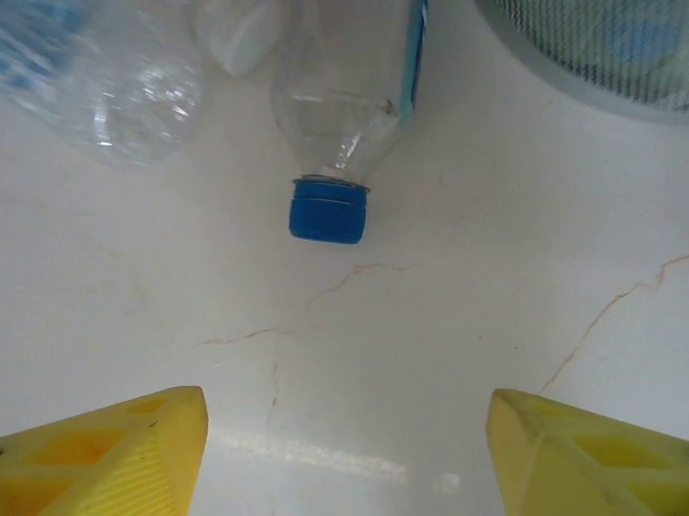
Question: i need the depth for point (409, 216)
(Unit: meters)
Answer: 0.198 meters

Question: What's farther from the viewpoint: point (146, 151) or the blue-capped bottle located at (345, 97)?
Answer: Point (146, 151)

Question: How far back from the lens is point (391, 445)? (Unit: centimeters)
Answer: 20.0 centimeters

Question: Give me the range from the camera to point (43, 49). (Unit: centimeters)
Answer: 16.2 centimeters

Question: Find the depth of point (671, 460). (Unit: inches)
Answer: 2.5 inches

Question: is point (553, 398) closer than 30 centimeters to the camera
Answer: Yes

